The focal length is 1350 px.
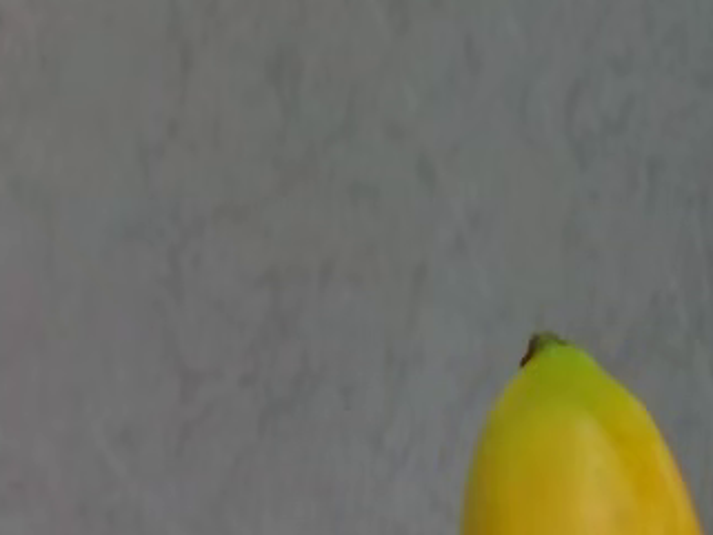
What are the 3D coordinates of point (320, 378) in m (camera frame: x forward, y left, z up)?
(0.636, 0.017, -0.052)

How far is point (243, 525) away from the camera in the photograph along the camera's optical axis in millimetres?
632

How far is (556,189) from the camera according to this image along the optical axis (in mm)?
683

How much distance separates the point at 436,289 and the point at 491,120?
8.6cm

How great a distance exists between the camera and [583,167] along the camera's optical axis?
0.689 meters

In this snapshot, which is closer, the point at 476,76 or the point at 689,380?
the point at 476,76

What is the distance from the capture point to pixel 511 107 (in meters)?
0.658

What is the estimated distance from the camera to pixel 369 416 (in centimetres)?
65.5

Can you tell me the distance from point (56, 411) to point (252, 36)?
0.591 feet

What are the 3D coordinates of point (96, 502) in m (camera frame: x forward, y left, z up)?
(0.590, 0.112, -0.102)

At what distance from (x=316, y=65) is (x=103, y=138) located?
0.104 metres

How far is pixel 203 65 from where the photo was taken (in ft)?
1.865

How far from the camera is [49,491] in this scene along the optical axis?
577 mm

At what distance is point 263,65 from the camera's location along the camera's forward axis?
0.583 meters

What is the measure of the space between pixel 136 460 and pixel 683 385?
12.62 inches

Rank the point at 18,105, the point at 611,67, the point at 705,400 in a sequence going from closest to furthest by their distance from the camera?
the point at 18,105, the point at 611,67, the point at 705,400

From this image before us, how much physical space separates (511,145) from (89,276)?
22.2 cm

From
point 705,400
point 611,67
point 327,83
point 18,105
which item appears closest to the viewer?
point 18,105

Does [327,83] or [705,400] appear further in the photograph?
[705,400]

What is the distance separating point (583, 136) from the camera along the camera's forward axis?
68.4cm

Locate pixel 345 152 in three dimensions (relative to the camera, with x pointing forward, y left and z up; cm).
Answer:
(61.5, 0.5, 5.3)

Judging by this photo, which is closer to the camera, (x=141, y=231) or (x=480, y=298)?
(x=141, y=231)

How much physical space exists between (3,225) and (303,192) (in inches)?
5.43
